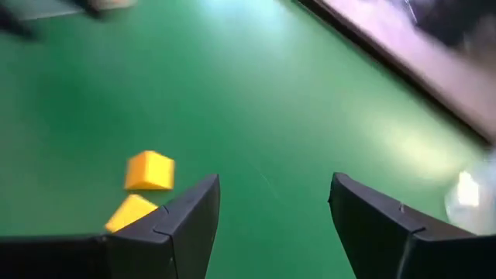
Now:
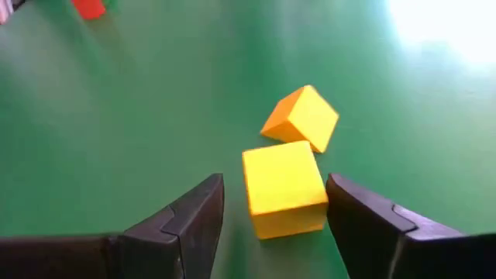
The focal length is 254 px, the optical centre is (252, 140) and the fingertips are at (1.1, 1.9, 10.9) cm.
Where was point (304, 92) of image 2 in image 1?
[148, 155]
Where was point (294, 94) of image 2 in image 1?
[140, 157]
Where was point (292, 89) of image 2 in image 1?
[137, 151]
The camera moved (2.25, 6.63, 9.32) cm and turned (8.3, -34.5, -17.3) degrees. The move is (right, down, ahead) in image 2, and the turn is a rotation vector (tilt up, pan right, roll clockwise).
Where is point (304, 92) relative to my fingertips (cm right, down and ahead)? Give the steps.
Same point in image 1: (148, 155)
Lens distortion: small
Without the rotation = (148, 155) rotated by (-8.3, 34.5, 17.3) degrees = (299, 184)
Parallax in y = 184 - 92 = 92 px
Pixels from centre = 184 - 140 = 44 px
Depth = (focal length × move down - pixels from centre × move ahead) / parallax = (254 × 6.63 - 44 × 9.32) / 92 = (1684.02 - 410.08) / 92 = 1273.94 / 92 = 13.8 cm
Right of the camera = (x - centre x) × depth / focal length = (304 - 252) × 13.8 / 254 = 2.8 cm
Down from the camera = (y - centre y) × depth / focal length = (92 - 140) × 13.8 / 254 = -2.6 cm
Offset = (right, down, depth) - fingertips = (2.8, -2.6, 13.8) - (1.1, 1.9, 10.9) = (1.7, -4.5, 2.9) cm
Between the fingers? no
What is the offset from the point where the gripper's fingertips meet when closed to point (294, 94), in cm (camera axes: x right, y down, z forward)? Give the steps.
Same point in image 1: (140, 157)
Lens distortion: small
Without the rotation = (140, 157) rotated by (-8.3, 34.5, 17.3) degrees = (292, 183)
Parallax in y = 183 - 94 = 89 px
Pixels from centre = 183 - 140 = 43 px
Depth = (focal length × move down - pixels from centre × move ahead) / parallax = (254 × 6.63 - 43 × 9.32) / 89 = (1684.02 - 400.76) / 89 = 1283.26 / 89 = 14.4 cm
Right of the camera = (x - centre x) × depth / focal length = (294 - 252) × 14.4 / 254 = 2.4 cm
Down from the camera = (y - centre y) × depth / focal length = (94 - 140) × 14.4 / 254 = -2.6 cm
Offset = (right, down, depth) - fingertips = (2.4, -2.6, 14.4) - (1.1, 1.9, 10.9) = (1.3, -4.5, 3.5) cm
Between the fingers? no
